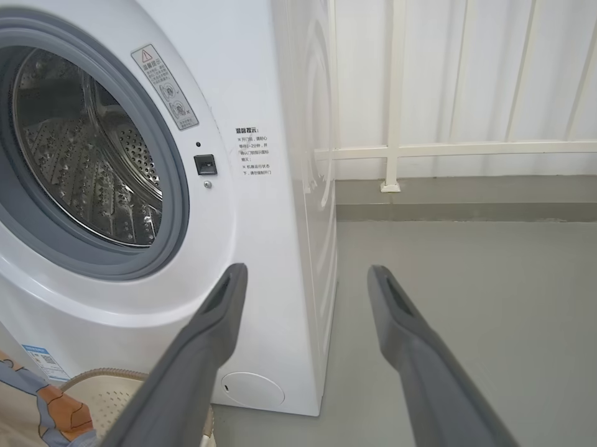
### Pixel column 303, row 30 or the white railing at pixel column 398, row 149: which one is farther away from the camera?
The white railing at pixel column 398, row 149, it's more distant.

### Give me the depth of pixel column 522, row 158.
It's about 1040 mm away.

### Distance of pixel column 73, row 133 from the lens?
Somewhere near 600 mm.

